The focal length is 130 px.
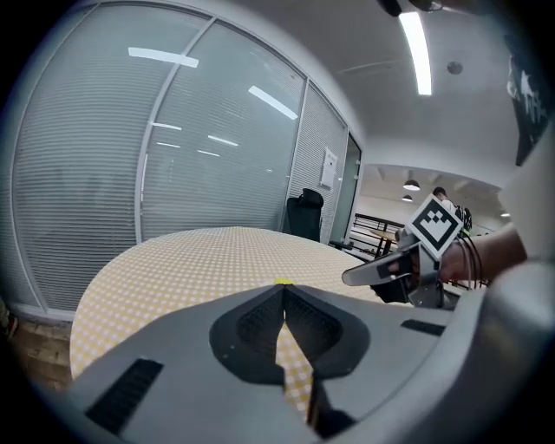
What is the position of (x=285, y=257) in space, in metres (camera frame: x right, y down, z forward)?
(0.025, 0.147, 0.518)

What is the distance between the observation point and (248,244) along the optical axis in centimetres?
58.2

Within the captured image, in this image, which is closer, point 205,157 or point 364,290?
point 364,290

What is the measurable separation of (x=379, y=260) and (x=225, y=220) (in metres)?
0.88

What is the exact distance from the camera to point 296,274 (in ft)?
1.33

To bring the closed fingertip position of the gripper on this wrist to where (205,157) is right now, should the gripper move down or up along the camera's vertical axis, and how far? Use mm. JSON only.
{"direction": "up", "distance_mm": 437}

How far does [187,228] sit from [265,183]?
643mm

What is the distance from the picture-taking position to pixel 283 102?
892 mm

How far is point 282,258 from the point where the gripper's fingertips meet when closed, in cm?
40.4

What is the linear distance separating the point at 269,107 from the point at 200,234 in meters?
1.03

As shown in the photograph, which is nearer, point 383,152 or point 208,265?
point 208,265

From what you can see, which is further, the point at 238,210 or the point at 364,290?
the point at 238,210

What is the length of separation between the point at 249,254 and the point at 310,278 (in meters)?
0.24

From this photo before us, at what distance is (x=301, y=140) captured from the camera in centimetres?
113.3

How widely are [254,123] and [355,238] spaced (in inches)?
121.43

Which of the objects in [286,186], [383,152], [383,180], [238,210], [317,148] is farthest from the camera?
[383,180]

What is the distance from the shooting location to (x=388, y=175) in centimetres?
245.2

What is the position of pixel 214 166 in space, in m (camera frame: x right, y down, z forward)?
(-0.400, -0.345, 0.726)

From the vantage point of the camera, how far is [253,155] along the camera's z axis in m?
0.88

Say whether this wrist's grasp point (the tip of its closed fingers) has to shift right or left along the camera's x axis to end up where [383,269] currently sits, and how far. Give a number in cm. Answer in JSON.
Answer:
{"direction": "right", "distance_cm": 13.4}

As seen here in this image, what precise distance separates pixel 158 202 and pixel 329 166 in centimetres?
171.3

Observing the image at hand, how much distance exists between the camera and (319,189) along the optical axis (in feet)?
4.96

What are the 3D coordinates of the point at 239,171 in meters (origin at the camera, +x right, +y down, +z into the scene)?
(-0.271, -0.346, 0.843)

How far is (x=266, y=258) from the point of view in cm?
48.1

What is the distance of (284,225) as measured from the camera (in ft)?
4.06

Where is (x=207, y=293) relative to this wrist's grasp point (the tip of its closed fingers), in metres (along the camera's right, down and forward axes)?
(-0.170, 0.109, 0.143)

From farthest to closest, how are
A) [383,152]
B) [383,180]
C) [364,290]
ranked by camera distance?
[383,180] → [383,152] → [364,290]
